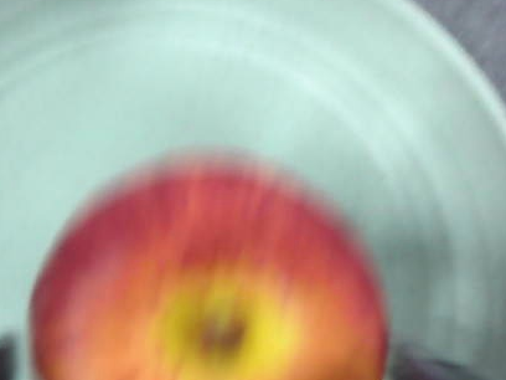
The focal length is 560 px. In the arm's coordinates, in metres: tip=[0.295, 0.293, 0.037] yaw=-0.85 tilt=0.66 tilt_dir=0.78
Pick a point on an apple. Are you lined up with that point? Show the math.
Apple: pixel (210, 338)
Going straight down, the gripper lands at: (204, 346)
Offset right in the picture ≈ 0.002 m
Offset up in the picture ≈ -0.002 m
Picture right, in the arm's axes = (cos(yaw), sin(yaw)) = (cos(-0.85), sin(-0.85)) = (0.660, -0.751)
Picture up, in the arm's axes = (-sin(yaw), cos(yaw)) = (0.751, 0.660)
Move = offset right · picture right + offset up · picture up = 0.002 · (0.660, -0.751) + (-0.002) · (0.751, 0.660) = (0.000, -0.003) m
Target = tip + move = (0.295, 0.293) + (0.000, -0.003) = (0.295, 0.290) m
Distance to move = √(0.000² + (-0.003)²) = 0.003 m
Lined up (within 0.02 m)? 0.003 < 0.02, so yes
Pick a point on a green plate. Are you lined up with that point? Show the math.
Green plate: pixel (63, 65)
Going straight down, the gripper lands at: (204, 346)
Offset right in the picture ≈ -0.049 m
Offset up in the picture ≈ 0.095 m
Picture right, in the arm's axes = (cos(yaw), sin(yaw)) = (cos(-0.85), sin(-0.85)) = (0.660, -0.751)
Picture up, in the arm's axes = (-sin(yaw), cos(yaw)) = (0.751, 0.660)
Move = offset right · picture right + offset up · picture up = -0.049 · (0.660, -0.751) + 0.095 · (0.751, 0.660) = (0.039, 0.099) m
Target = tip + move = (0.295, 0.293) + (0.039, 0.099) = (0.334, 0.392) m
Distance to move = √(0.039² + 0.099²) = 0.106 m
Lined up (within 0.02 m)? 0.106 ≥ 0.02, so no
